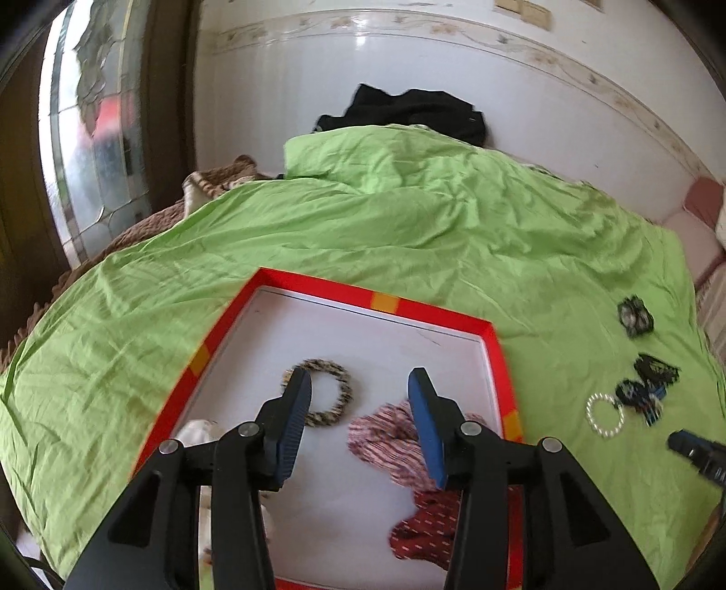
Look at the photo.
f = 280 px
The distance of the dark red dotted scrunchie at (427, 531) from the green sheet at (409, 218) is about 42.1 cm.
As far as I can tell, the red-rimmed white tray at (363, 297) is 28.9 cm from the camera.
Measured from the camera, pixel (413, 127) is 49.5 cm away.
The distance of the checked red scrunchie at (390, 431) from the white scrunchie at (195, 429) is about 12.3 cm.
In the real scene, pixel (546, 264) and the red-rimmed white tray at (363, 297) are separated by 37.4 cm, point to point.
The distance separating pixel (413, 127) and pixel (305, 104) is roughly 43.2 cm.
Seen from the camera, the checked red scrunchie at (390, 431) lies at a depth of 16.3 cm.
